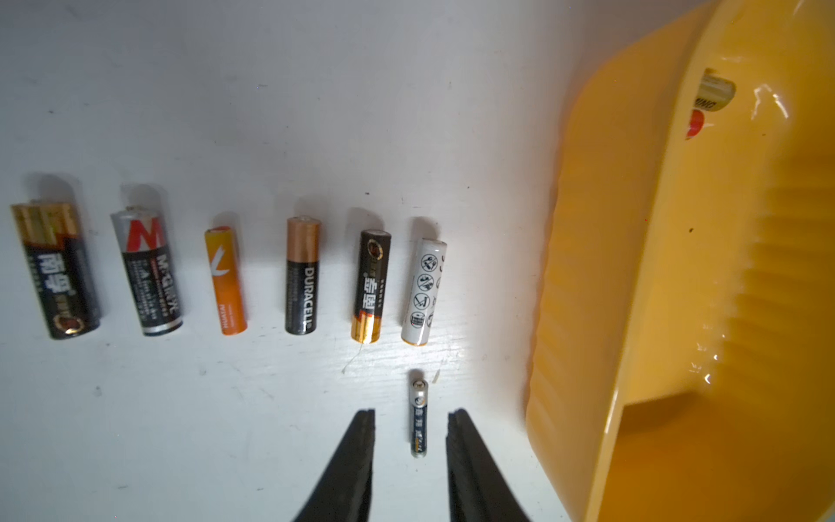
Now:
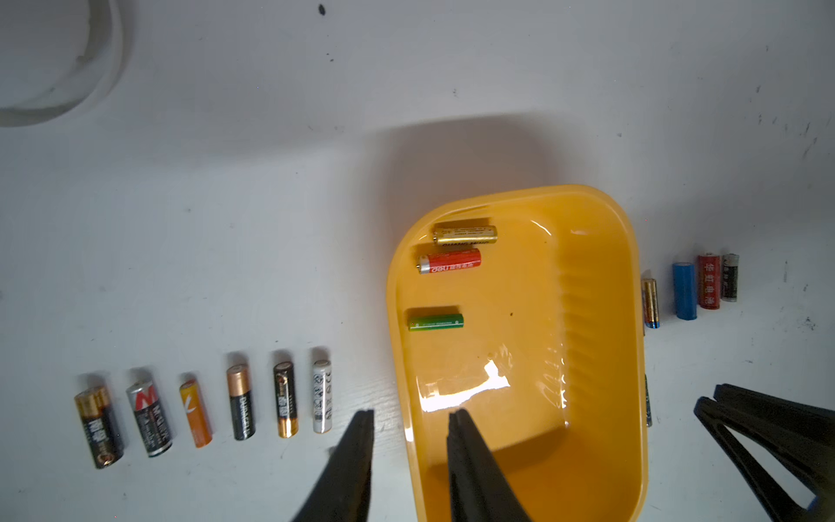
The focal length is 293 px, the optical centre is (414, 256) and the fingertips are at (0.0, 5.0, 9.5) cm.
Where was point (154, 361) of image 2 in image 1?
[166, 181]
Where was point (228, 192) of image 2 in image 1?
out of view
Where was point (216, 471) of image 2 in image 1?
[247, 375]
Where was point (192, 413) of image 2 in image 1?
[222, 279]
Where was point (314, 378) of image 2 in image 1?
[421, 260]
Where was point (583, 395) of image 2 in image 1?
[745, 353]
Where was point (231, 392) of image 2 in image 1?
[292, 254]
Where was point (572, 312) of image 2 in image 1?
[770, 242]
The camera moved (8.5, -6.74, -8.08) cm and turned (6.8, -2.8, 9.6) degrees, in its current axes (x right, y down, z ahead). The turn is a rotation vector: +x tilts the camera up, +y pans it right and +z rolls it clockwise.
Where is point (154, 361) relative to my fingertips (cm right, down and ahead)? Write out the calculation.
Same point in image 1: (166, 181)
Lens distortion: small, but non-square pixels can throw off triangulation
Depth by eye: about 20.6 cm
Right of the camera: about -18.3 cm
Down from the camera: about 7.0 cm
From the fingertips = (right, down, depth) - fingertips = (-18.3, 7.0, 20.6) - (0.0, 5.0, 9.5) = (-18.3, 2.0, 11.1) cm
Between the fingers? no
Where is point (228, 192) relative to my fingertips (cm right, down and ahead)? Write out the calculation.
Same point in image 1: out of view, so can't triangulate
Depth by eye: about 20.4 cm
Right of the camera: about -12.9 cm
Down from the camera: about -4.2 cm
From the fingertips = (right, down, depth) - fingertips = (-12.9, -4.2, 20.4) - (0.0, 5.0, 9.5) = (-12.9, -9.2, 10.9) cm
Between the fingers? no
